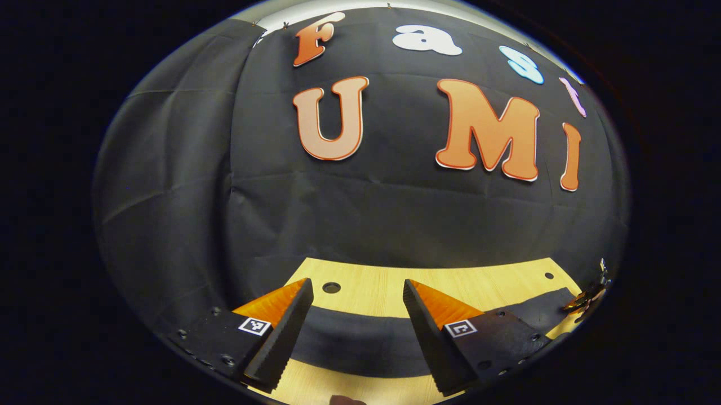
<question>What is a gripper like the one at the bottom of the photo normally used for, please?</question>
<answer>Grasping and moving objects</answer>
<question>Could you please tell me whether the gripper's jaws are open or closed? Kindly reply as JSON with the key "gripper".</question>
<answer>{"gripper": "open"}</answer>
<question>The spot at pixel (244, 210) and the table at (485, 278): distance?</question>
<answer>~1011 mm</answer>
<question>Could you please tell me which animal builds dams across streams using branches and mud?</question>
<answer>Beavers build dams across streams using branches and mud.</answer>
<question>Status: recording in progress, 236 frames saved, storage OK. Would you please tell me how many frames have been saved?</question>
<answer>So far, 236 frames have been saved.</answer>
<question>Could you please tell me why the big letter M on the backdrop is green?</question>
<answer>The big letter M is actually orange, not green.</answer>
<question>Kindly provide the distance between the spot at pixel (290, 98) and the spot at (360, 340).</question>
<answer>~853 mm</answer>
